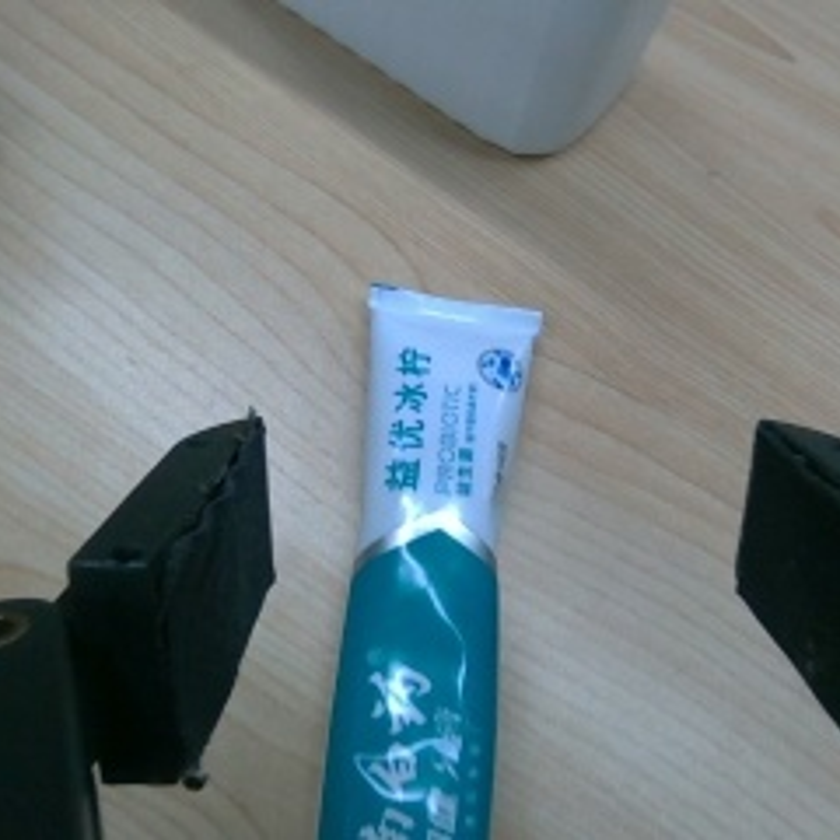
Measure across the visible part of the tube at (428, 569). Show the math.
Physical size ≈ 3.2 cm
Opposite edges: (353, 562), (496, 576)
Apparent size = sqrt((496 - 353)^2 + (576 - 562)^2) = 144 px
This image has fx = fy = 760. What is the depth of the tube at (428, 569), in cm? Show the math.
Depth = focal length * physical size / apparent size = 760 * 3.2 / 144 = 16.9 cm
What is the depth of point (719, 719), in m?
0.180
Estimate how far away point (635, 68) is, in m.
0.233
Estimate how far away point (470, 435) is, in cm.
18.1
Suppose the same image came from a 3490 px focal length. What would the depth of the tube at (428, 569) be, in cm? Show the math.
Depth = focal length * physical size / apparent size = 3490 * 3.2 / 144 = 77.6 cm
